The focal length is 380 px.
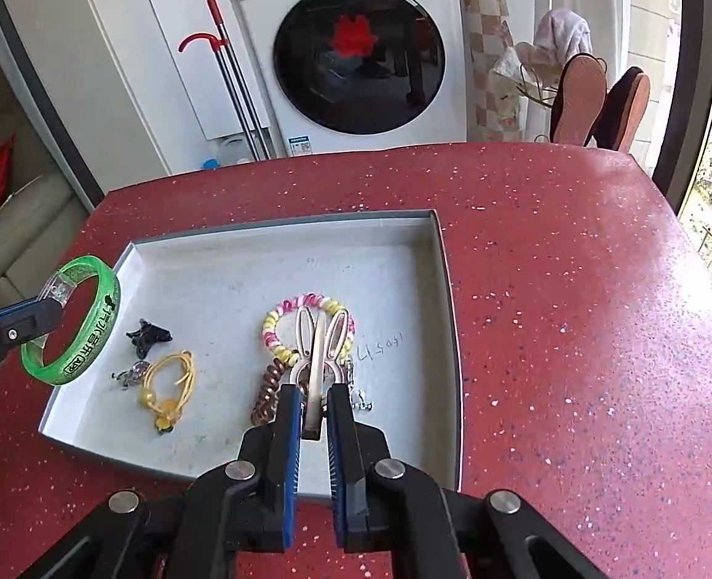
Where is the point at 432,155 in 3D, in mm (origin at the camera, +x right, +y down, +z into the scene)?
(89, -151, 404)

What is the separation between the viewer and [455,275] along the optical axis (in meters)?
0.288

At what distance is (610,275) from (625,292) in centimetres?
2.0

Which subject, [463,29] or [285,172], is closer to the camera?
[285,172]

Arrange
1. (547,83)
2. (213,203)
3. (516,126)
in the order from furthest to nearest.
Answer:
(516,126) > (547,83) > (213,203)

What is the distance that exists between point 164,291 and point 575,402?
0.344 m

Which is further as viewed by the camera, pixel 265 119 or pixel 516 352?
pixel 265 119

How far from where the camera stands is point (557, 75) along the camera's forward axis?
68.0 cm

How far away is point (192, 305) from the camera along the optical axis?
0.980ft

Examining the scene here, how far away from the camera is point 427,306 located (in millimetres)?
267

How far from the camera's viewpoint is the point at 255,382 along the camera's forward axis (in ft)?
0.798

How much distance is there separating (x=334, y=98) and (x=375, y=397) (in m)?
1.038

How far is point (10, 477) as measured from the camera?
19.9cm

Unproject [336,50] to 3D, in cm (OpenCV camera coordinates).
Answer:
(-3.5, -67.5, 91.5)

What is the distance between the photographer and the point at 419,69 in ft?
3.131

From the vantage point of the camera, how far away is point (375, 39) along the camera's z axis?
2.910ft

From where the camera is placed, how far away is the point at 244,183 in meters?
0.423

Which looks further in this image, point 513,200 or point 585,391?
point 513,200

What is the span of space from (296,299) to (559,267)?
0.213 meters

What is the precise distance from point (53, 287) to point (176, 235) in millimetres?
162

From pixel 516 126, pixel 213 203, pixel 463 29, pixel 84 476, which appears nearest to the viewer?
pixel 84 476

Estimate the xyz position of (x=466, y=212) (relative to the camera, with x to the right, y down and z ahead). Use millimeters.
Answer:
(102, -70, 333)

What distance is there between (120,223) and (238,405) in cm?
33.9
